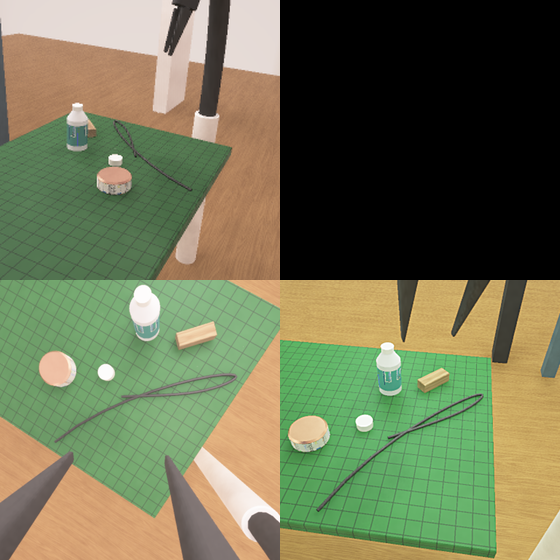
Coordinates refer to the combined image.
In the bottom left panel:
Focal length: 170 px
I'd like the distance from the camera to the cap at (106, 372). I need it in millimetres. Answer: 422 mm or so.
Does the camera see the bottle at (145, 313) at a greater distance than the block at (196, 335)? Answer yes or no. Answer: no
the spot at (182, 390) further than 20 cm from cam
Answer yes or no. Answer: yes
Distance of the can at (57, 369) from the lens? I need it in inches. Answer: Its depth is about 16.4 in.
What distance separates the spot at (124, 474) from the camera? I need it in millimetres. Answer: 453 mm from the camera.
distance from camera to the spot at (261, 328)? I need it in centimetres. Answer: It's about 39.4 cm away.
